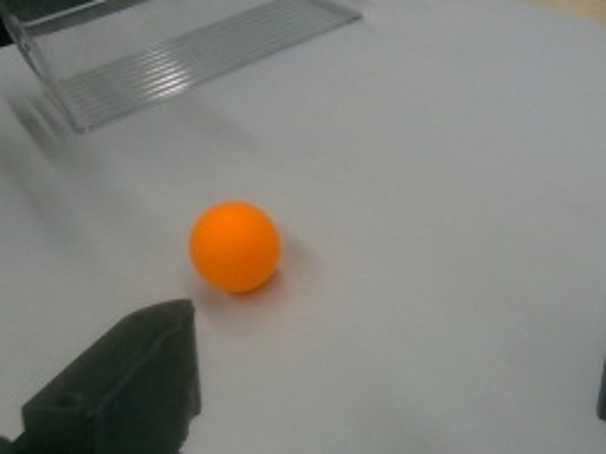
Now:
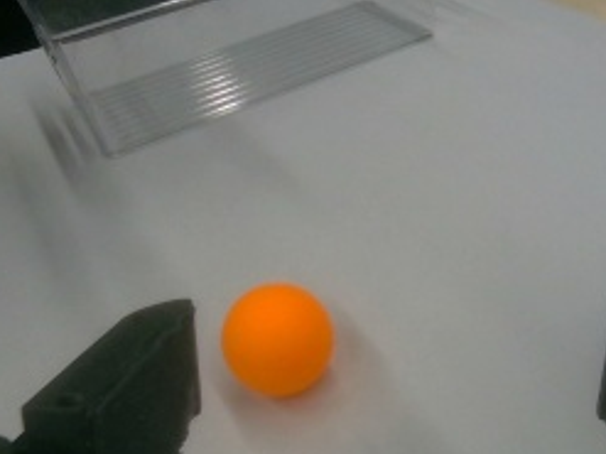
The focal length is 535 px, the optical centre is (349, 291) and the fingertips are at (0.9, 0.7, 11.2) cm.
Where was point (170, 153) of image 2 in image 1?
[136, 126]
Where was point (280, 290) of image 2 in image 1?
[238, 205]
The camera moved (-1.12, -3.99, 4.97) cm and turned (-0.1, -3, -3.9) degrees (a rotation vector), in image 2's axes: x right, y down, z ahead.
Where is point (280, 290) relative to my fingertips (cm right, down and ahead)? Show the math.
Same point in image 1: (238, 205)
Lens distortion: small
Without the rotation = (238, 205) rotated by (0.1, 3, 3.9) degrees = (273, 198)
Parallax in y = 198 - 290 = -92 px
Pixels from centre = 198 - 291 = -93 px
Depth = (focal length · move down - pixels from centre · move ahead) / parallax = (535 · (-3.99) - (-93) · 4.97) / (-92) = (-2134.65 - (-462.21)) / (-92) = -1672.44 / (-92) = 18.2 cm
Right of the camera = (x - centre x) · depth / focal length = (280 - 349) · 18.2 / 535 = -2.3 cm
Down from the camera = (y - centre y) · depth / focal length = (290 - 291) · 18.2 / 535 = 0.0 cm
Offset = (right, down, depth) - fingertips = (-2.3, 0.0, 18.2) - (0.9, 0.7, 11.2) = (-3.2, -0.7, 7.0) cm
Would the fingertips close on that exact spot? no
